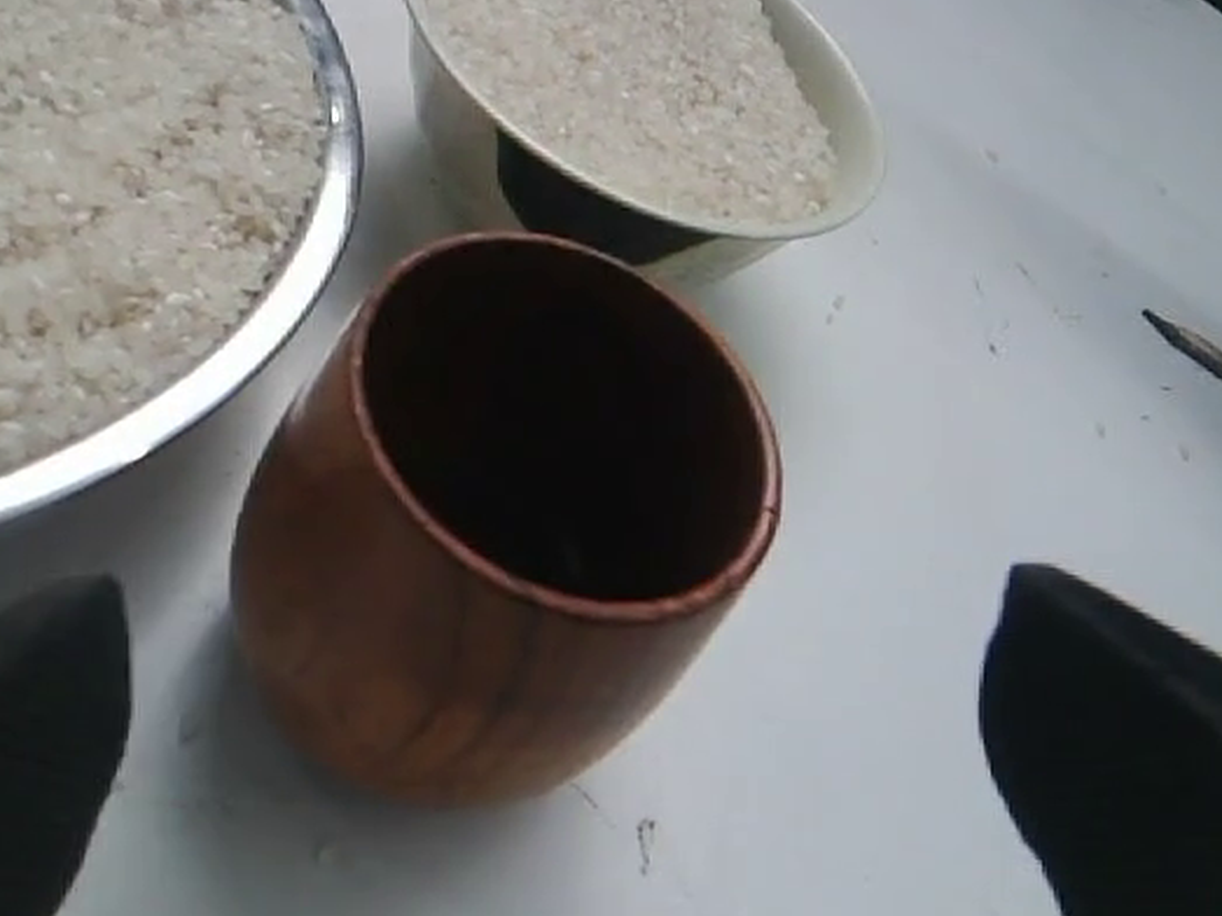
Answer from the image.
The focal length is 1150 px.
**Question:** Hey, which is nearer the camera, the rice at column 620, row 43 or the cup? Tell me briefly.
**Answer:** The cup, I think.

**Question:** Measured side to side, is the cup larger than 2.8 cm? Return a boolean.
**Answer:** true

